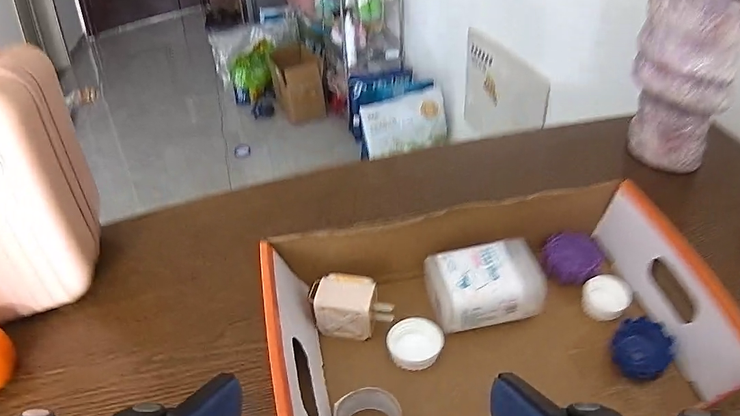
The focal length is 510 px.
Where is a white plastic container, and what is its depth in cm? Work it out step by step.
Position in the image: (484, 285)
Opposite edges: (429, 297), (542, 273)
Apparent size = sqrt((542 - 429)^2 + (297 - 273)^2) = 116 px
Actual size ≈ 9.0 cm
Distance = focal length * actual size / apparent size = 510 * 9.0 / 116 = 39.6 cm
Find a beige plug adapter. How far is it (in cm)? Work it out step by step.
Position in the image: (344, 307)
Opposite edges: (347, 339), (357, 275)
Apparent size = sqrt((357 - 347)^2 + (339 - 275)^2) = 65 px
Actual size ≈ 5.0 cm
Distance = focal length * actual size / apparent size = 510 * 5.0 / 65 = 39.2 cm
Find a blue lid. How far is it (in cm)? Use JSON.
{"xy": [641, 348], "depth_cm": 35.0}
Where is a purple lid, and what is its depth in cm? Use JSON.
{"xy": [571, 256], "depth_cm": 42.2}
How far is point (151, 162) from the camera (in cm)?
206.6
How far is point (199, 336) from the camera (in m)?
0.404
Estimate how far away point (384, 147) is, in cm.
167.6
